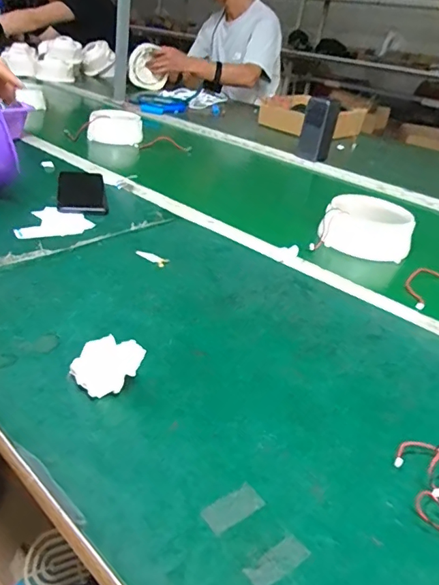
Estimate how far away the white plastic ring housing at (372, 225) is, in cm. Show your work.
Edge pixels: (321, 219), (411, 241)
True size across the line of sight ≈ 13.2 cm
Size in pixels = √((411 - 321)² + (241 - 219)²) = 93 px
Focal length ≈ 480 px
Distance = focal length × true size / size in pixels = 480 × 13.2 / 93 = 68.1 cm
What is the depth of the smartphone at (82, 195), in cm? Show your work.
Edge pixels: (56, 194), (106, 194)
True size across the line of sight ≈ 7.7 cm
Size in pixels = 106 - 56 = 50 px
Distance = focal length × true size / size in pixels = 480 × 7.7 / 50 = 73.9 cm
